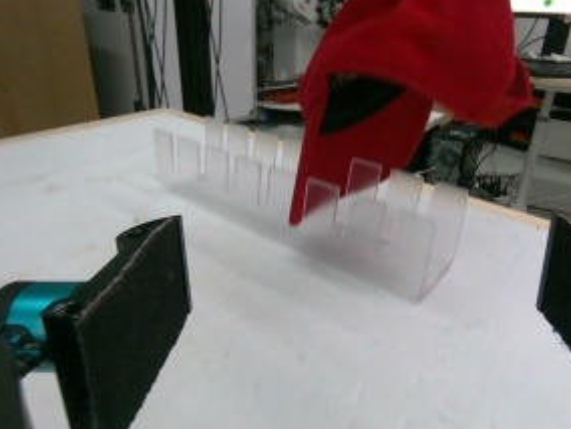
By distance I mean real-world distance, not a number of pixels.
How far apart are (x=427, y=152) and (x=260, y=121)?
4.726 feet

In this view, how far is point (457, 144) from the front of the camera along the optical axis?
1674 millimetres

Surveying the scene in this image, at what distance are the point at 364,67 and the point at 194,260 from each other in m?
0.204

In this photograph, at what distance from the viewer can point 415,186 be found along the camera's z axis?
0.328 meters

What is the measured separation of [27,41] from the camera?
1.802 m

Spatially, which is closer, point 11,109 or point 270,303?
point 270,303

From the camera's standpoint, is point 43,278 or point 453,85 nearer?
point 453,85

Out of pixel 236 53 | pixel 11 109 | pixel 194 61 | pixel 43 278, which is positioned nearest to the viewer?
pixel 43 278

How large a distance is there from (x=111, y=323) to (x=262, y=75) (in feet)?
10.957

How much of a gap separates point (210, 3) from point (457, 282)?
1.408 metres

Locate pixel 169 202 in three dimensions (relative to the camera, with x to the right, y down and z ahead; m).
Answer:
(-0.115, -0.012, 0.449)

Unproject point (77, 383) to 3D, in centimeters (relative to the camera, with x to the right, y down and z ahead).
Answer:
(-3.0, 2.5, 6.5)

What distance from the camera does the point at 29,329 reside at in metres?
0.071

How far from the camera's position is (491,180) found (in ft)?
6.768

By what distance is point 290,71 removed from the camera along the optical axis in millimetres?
3277

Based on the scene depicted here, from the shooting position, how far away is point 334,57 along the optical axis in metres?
0.240

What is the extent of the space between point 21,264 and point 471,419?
1.092ft

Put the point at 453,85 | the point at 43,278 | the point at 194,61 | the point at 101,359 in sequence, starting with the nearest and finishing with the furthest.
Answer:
the point at 101,359 < the point at 453,85 < the point at 43,278 < the point at 194,61

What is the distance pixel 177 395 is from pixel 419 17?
23.5 cm

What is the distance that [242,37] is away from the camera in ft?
8.435

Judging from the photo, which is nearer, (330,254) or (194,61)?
(330,254)

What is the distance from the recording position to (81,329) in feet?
0.208

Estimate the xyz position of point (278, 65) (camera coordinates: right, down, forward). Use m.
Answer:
(-0.046, -1.117, 3.306)
